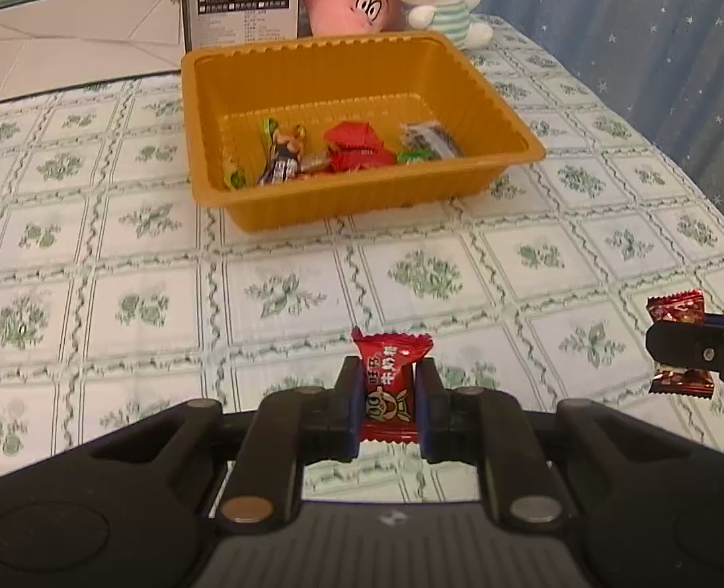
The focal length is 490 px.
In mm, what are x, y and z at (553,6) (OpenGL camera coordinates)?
(360, 541, -767)

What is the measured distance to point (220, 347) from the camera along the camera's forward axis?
0.306 m

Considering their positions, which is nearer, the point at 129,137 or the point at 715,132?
the point at 129,137

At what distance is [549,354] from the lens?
1.049 feet

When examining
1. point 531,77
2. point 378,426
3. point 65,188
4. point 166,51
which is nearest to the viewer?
point 378,426

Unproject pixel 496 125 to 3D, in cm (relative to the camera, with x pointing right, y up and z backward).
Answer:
(11.7, 14.6, -40.2)

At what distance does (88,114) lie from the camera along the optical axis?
17.84 inches

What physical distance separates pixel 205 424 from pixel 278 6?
21.90 inches

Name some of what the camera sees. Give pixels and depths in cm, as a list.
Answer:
- red candy (389,390): 14.9 cm

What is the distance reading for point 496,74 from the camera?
57.5cm

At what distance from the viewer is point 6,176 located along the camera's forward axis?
37.9 cm

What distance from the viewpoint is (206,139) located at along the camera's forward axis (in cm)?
35.3

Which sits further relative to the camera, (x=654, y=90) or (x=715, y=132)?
(x=715, y=132)

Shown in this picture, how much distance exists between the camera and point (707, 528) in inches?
1.90

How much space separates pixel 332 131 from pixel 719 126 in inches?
42.79

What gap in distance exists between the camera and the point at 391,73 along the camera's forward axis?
0.475 m

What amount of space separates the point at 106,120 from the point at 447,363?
416mm

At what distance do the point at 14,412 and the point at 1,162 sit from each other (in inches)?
11.34
